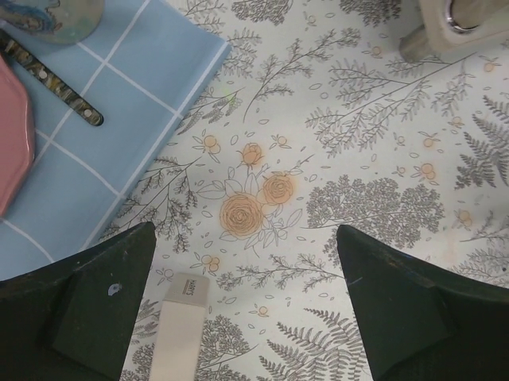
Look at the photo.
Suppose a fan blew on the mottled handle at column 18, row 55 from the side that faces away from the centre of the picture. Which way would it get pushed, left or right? right
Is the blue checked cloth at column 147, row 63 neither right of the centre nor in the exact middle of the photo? yes
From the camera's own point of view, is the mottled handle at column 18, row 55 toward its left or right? left
